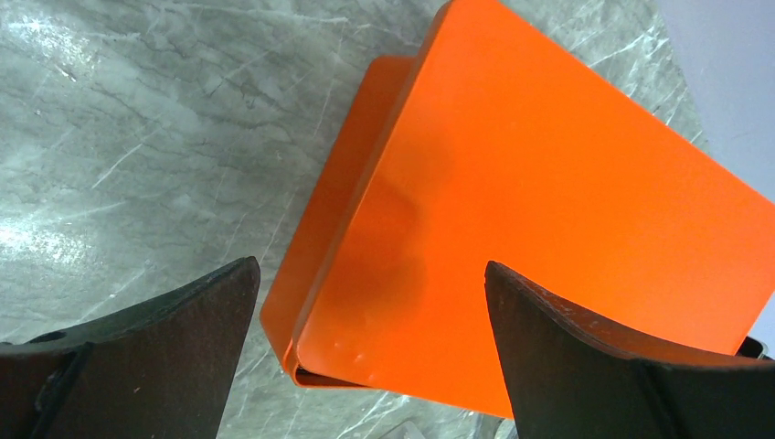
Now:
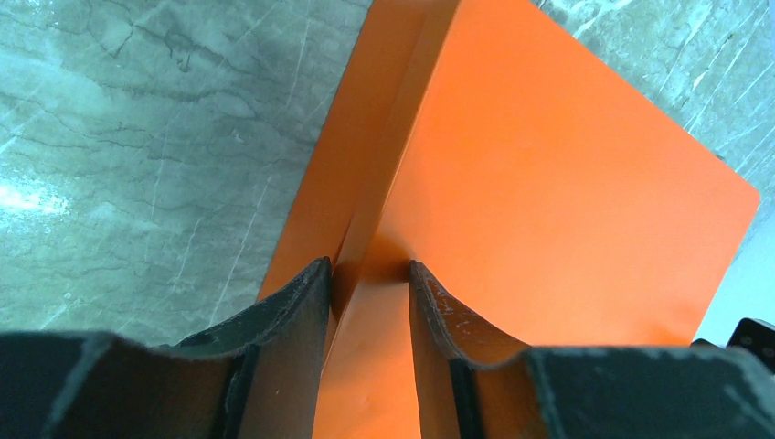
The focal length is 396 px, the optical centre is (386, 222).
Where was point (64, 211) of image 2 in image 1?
[159, 197]
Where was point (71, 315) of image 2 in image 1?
[146, 278]
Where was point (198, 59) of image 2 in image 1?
[259, 101]
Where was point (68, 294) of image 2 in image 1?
[147, 261]
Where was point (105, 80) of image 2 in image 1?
[200, 111]
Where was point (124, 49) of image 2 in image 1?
[215, 93]
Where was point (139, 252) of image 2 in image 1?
[200, 234]
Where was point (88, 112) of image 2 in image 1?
[186, 130]
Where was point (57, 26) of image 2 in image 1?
[180, 77]
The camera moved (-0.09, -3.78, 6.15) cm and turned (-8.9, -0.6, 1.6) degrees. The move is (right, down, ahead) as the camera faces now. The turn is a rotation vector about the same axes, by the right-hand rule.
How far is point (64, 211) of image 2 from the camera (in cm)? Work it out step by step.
Same point in image 1: (159, 197)
Lens distortion: small
Without the rotation = (159, 197) rotated by (8.9, 0.6, -1.6) degrees = (158, 141)
Parallax in x = 158 - 64 = 94 px
Pixels from centre = 158 - 386 = -228 px
Depth = (focal length * move right - pixels from centre * move ahead) / parallax = (396 * (-0.09) - (-228) * 6.15) / 94 = (-35.64 - (-1402.2)) / 94 = 1366.56 / 94 = 14.5 cm
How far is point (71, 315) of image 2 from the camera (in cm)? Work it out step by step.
Same point in image 1: (146, 278)
Lens distortion: small
Without the rotation = (146, 278) rotated by (8.9, 0.6, -1.6) degrees = (155, 222)
Parallax in y = 222 - 315 = -93 px
Pixels from centre = 222 - 222 = 0 px
Depth = (focal length * move down - pixels from centre * move ahead) / parallax = (396 * (-3.78) - 0 * 6.15) / (-93) = (-1496.88 - 0) / (-93) = -1496.88 / (-93) = 16.1 cm
